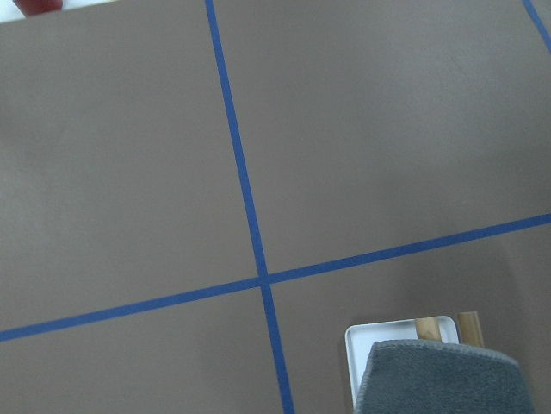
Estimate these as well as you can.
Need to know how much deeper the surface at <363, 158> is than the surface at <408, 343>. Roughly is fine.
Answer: About 19cm
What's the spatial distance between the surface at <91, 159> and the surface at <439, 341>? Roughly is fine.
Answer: About 39cm
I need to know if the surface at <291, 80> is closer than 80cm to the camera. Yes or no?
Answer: Yes
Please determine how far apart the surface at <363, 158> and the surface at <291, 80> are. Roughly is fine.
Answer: About 13cm
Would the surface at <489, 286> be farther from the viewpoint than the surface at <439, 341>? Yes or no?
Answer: Yes
